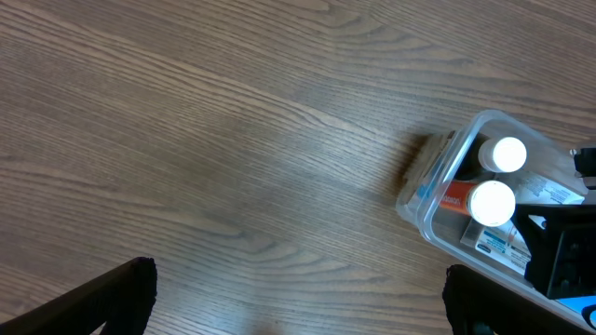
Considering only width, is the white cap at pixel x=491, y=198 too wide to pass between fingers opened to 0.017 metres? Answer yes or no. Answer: Yes.
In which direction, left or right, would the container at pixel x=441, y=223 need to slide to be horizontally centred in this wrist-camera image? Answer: left
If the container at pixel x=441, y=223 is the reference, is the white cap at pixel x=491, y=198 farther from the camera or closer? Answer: closer
